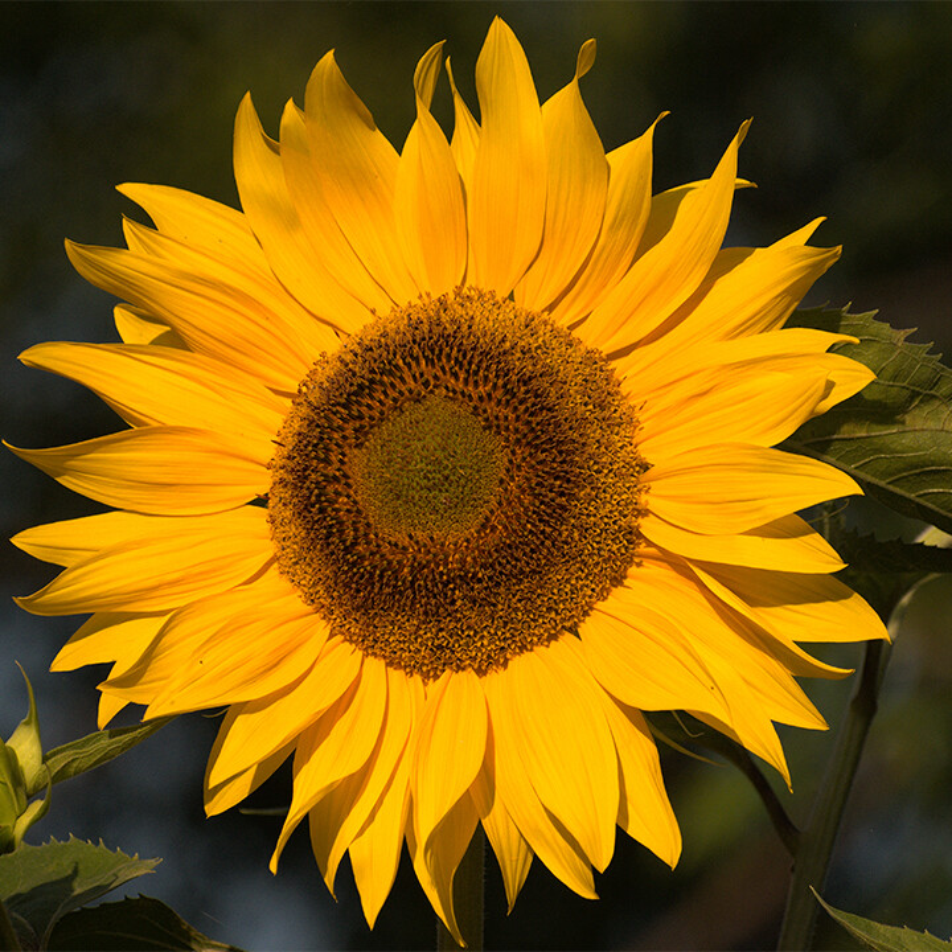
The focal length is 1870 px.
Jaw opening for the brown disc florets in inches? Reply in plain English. 2.8 inches, roughly.
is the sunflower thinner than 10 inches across Yes.
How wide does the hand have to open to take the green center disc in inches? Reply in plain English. 1.1 inches, roughly.
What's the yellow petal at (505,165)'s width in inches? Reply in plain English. About 0.5 inches, judging by the image.
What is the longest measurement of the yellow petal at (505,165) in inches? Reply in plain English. Approximately 2.0 inches.
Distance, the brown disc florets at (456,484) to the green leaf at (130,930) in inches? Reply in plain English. Estimated: 4.1 inches.
